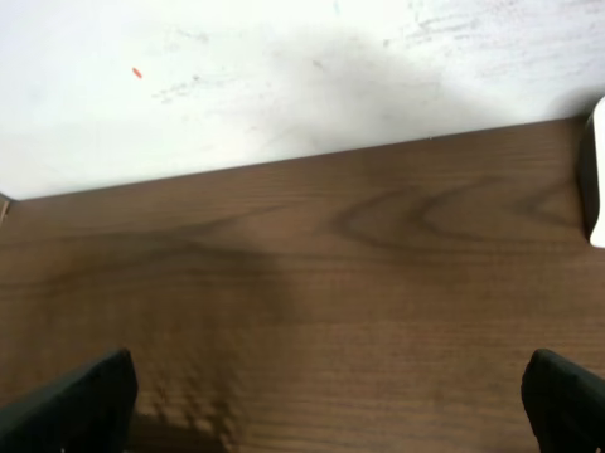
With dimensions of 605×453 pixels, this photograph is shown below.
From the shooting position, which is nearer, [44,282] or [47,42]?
[47,42]

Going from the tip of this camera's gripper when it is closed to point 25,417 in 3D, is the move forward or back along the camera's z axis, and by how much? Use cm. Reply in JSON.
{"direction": "back", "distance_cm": 2.7}

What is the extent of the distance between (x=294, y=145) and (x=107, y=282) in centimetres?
29.1

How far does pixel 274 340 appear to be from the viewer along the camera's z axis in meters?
0.426

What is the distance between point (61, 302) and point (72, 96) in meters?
0.259

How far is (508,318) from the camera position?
36.4 cm

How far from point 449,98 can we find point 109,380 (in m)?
0.420

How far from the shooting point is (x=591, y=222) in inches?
13.90

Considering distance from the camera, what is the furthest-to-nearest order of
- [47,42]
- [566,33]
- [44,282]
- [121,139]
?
[44,282], [121,139], [47,42], [566,33]

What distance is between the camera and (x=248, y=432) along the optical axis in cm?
39.3

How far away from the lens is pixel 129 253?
21.14 inches

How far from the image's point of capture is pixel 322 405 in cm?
38.3

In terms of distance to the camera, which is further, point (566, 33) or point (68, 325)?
point (68, 325)

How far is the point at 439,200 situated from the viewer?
0.436 meters

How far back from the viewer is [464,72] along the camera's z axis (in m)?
0.391

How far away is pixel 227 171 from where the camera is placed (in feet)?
1.797

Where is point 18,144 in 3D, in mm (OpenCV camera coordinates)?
(-355, -103, 528)

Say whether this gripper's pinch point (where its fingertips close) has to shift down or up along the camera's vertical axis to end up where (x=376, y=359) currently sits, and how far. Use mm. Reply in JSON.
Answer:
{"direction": "down", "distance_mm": 93}

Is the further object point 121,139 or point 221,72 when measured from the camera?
point 121,139

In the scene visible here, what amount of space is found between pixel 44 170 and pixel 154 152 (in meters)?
0.172

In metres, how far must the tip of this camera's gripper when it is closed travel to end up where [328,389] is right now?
0.317

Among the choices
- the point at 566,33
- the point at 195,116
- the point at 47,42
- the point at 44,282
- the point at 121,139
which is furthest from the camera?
the point at 44,282

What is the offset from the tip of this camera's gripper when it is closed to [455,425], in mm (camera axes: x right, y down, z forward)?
(127, 137, 246)

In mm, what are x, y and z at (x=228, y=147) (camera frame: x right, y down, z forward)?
(-91, -98, 515)

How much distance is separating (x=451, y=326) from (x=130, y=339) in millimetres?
355

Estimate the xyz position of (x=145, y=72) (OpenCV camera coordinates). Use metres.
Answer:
(-0.155, -0.153, 0.412)

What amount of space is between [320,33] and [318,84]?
61 mm
